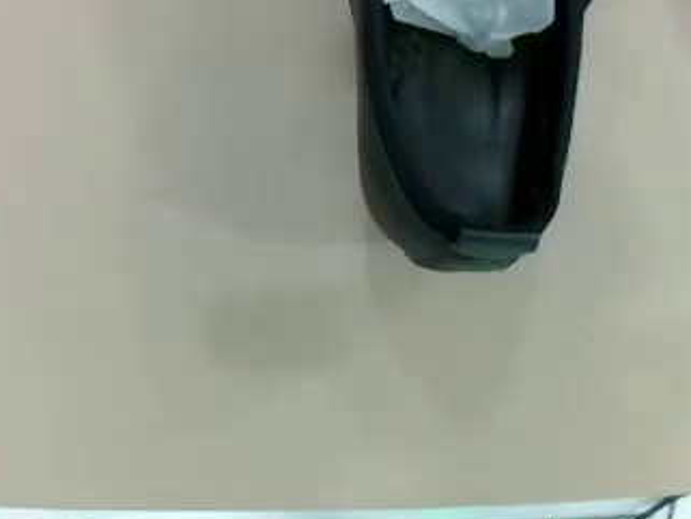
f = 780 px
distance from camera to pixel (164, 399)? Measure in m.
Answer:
~0.331 meters
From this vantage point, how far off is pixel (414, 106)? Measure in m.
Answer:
~0.247 meters
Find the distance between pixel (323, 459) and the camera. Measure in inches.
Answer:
~13.5 inches
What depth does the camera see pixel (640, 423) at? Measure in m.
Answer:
~0.354 meters
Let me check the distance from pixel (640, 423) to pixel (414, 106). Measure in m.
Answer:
~0.205 meters
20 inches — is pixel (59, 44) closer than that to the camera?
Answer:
yep
